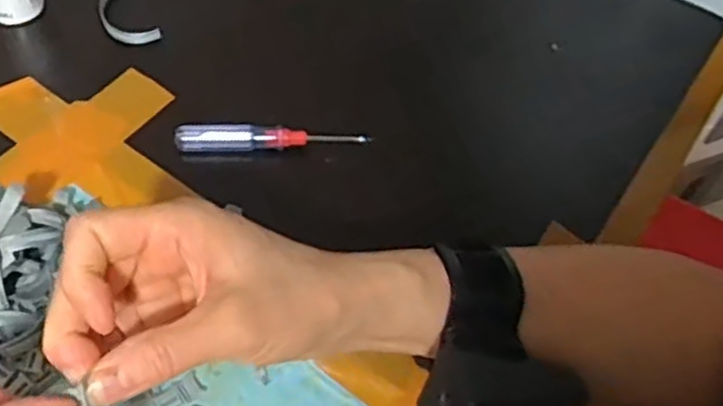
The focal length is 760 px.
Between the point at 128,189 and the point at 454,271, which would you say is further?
the point at 128,189

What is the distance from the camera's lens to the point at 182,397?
0.385 m

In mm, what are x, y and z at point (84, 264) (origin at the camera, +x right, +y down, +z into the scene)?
(-105, 23, 279)

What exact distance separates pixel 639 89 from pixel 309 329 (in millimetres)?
432

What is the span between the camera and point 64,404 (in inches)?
10.73

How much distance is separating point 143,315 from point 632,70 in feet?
1.526

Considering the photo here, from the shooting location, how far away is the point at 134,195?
444 mm

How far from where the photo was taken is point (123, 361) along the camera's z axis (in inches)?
11.16

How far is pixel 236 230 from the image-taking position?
311 millimetres

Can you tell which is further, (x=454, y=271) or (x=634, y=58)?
(x=634, y=58)

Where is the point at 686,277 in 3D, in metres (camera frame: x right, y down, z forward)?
(0.154, 0.034, 0.390)

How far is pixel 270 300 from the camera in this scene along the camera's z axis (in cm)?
30.2

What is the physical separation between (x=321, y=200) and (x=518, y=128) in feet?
0.999

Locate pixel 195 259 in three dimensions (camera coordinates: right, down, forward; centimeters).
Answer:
(-6.8, 2.3, 30.3)

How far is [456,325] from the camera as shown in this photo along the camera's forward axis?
0.352m

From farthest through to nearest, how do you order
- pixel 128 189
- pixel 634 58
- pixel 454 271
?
pixel 634 58, pixel 128 189, pixel 454 271

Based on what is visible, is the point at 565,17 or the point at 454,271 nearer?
the point at 454,271

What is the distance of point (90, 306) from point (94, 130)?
0.223 meters

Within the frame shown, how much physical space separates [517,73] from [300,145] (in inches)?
11.90

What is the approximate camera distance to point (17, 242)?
389 mm

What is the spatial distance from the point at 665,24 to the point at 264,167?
0.336 metres

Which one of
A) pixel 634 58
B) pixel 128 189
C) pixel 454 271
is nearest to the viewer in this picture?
pixel 454 271

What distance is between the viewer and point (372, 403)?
1.304ft
